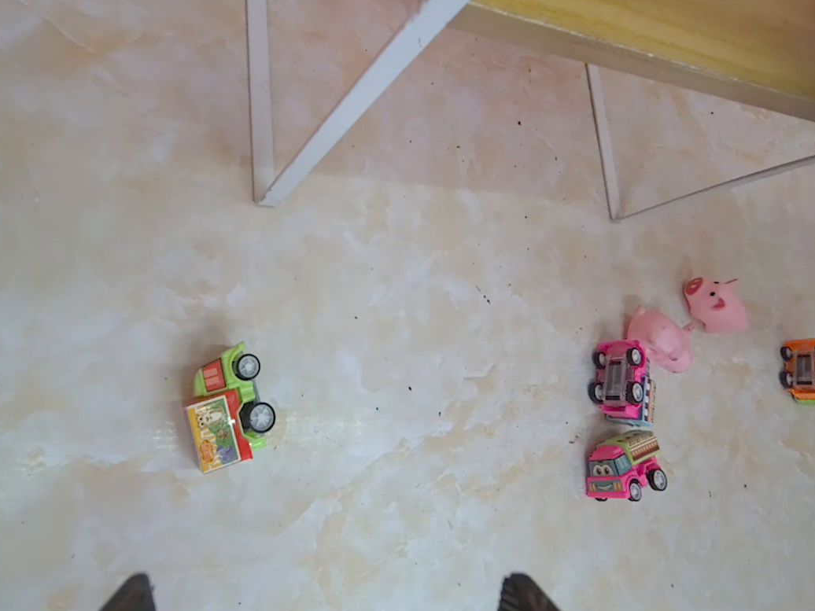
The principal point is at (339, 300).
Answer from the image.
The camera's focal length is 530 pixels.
1. Give the position of the pink truck turned wheels-up in the camera frame (x right, y down, z forward), in centimeters.
(19.3, 4.7, 35.4)
2. From the gripper's fingertips, what is the position of the green truck, in centimeters? Axes: x right, y down, z forward.
(-4.4, -0.5, 14.2)
